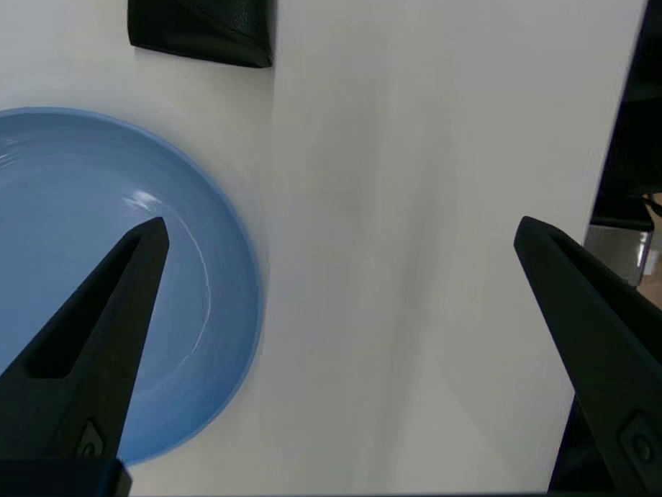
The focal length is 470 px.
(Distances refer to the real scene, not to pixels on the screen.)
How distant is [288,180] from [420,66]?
0.098m

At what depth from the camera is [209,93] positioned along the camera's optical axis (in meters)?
0.247

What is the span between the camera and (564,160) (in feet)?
0.964

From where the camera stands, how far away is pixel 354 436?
1.033 ft

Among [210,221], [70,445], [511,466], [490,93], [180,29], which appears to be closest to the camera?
[70,445]

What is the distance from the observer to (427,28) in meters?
0.259

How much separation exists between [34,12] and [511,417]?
0.381 metres

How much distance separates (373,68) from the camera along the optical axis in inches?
10.20

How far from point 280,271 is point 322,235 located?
32 millimetres

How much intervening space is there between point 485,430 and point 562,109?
221 mm

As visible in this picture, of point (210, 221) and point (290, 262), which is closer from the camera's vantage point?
point (210, 221)

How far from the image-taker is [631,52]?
28.5cm

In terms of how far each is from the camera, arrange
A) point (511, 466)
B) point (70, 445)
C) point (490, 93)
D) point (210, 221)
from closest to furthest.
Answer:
point (70, 445)
point (210, 221)
point (490, 93)
point (511, 466)

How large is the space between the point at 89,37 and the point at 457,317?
0.267 m

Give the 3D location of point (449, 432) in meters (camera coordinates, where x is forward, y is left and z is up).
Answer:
(0.328, -0.083, -0.130)

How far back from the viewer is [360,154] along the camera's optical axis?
10.61 inches

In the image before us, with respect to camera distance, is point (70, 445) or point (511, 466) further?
point (511, 466)

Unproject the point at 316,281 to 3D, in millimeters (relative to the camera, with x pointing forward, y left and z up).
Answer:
(283, 9, -20)

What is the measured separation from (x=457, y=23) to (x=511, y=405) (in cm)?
25.4

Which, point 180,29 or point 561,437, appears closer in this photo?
point 180,29

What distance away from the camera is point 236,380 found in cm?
26.5

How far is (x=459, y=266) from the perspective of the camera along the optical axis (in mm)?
298

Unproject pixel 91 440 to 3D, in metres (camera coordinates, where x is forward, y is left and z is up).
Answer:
(0.074, 0.039, -0.032)
